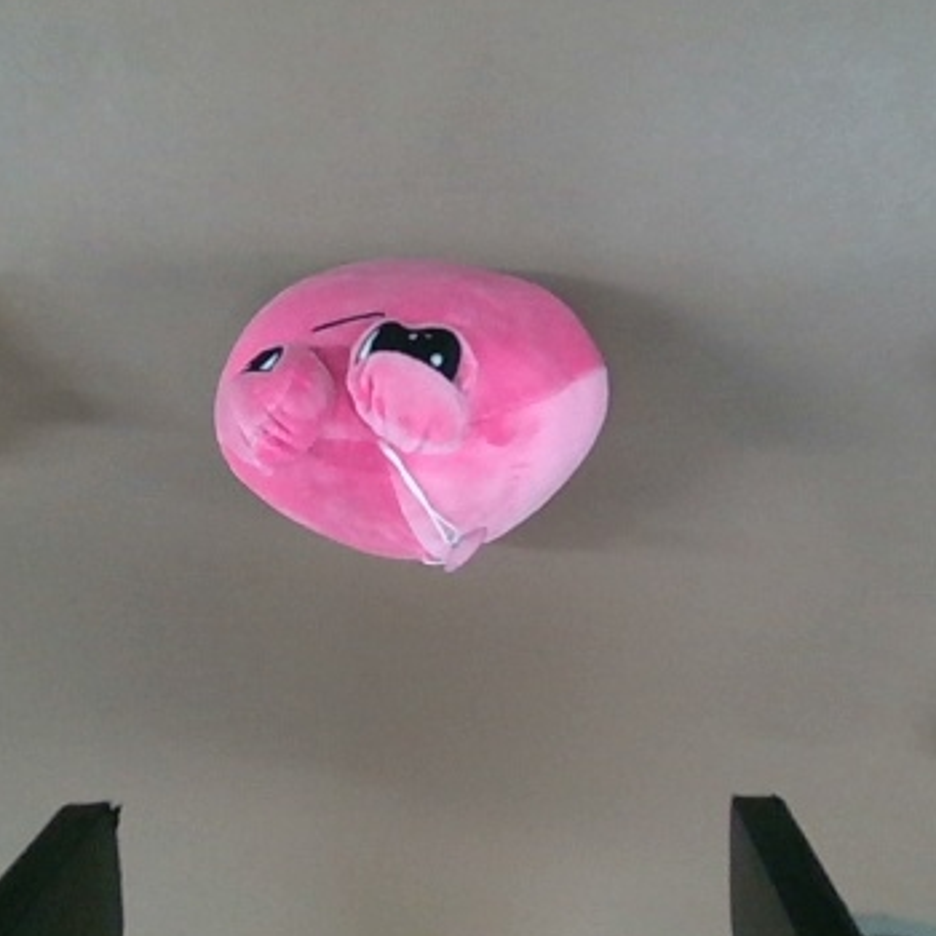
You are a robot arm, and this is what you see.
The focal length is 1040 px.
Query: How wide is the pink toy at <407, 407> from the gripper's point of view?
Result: I'd put it at 15.8 cm.
